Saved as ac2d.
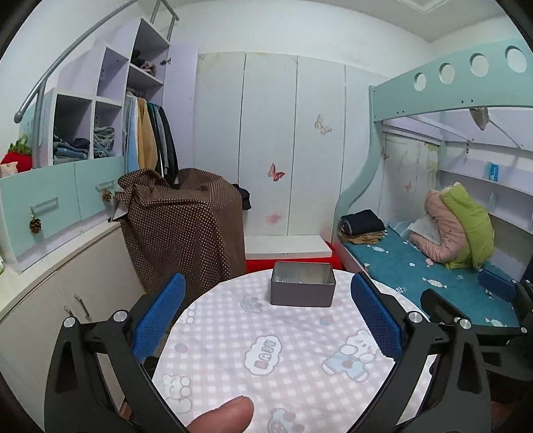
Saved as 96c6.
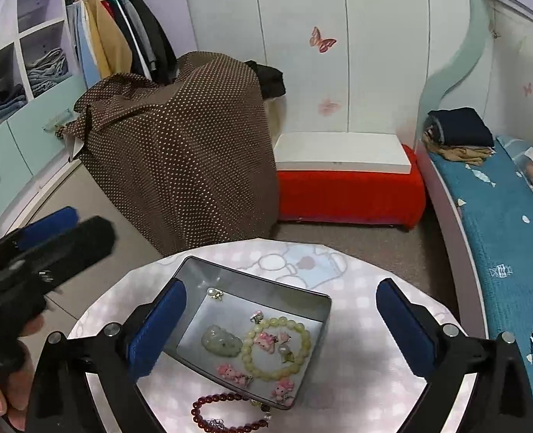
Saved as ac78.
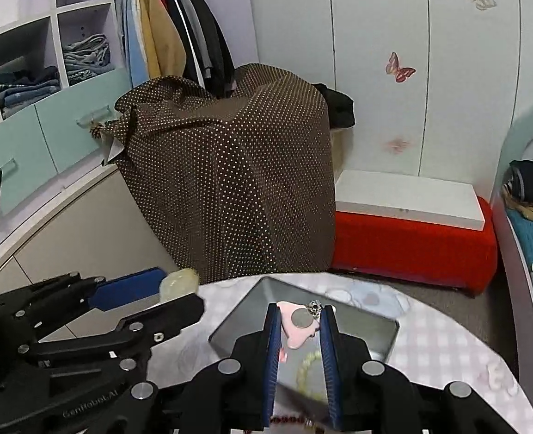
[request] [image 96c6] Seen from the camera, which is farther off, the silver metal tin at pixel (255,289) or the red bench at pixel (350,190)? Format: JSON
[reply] {"value": "red bench"}
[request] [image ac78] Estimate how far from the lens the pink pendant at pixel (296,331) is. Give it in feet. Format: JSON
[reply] {"value_ft": 0.4}
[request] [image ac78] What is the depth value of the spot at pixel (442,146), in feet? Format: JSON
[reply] {"value_ft": 3.4}
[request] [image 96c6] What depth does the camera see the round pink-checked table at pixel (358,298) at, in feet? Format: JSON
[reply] {"value_ft": 0.7}
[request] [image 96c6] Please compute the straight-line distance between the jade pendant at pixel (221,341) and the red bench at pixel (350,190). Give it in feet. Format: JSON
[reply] {"value_ft": 2.9}
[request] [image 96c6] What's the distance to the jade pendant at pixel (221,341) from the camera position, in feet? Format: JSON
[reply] {"value_ft": 0.7}
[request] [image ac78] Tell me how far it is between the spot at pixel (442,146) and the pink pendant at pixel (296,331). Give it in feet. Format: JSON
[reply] {"value_ft": 4.1}
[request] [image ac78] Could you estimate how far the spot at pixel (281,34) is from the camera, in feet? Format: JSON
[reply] {"value_ft": 3.5}
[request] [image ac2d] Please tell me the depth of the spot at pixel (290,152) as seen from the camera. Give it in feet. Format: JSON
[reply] {"value_ft": 4.8}
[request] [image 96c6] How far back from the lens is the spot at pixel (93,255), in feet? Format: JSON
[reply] {"value_ft": 0.3}
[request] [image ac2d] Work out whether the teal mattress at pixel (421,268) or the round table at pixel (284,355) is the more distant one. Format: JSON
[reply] {"value": "teal mattress"}
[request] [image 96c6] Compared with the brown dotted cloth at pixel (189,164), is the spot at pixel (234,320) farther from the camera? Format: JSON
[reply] {"value": false}
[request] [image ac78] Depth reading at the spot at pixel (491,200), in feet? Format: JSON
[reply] {"value_ft": 3.4}
